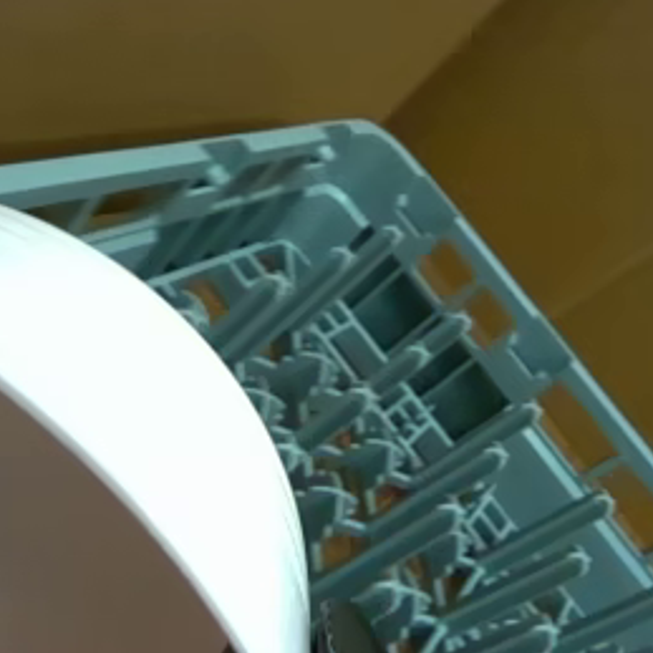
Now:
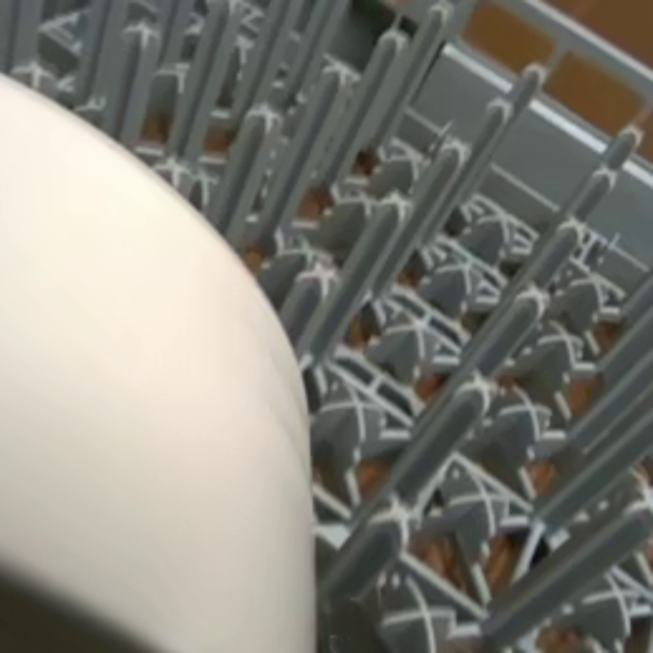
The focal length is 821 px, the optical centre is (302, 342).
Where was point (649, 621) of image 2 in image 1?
out of view
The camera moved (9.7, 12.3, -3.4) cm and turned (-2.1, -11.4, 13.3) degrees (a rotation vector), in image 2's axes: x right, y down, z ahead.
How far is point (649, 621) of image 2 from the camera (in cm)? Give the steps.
Match in image 1: out of view, so can't triangulate
Depth: about 28.6 cm
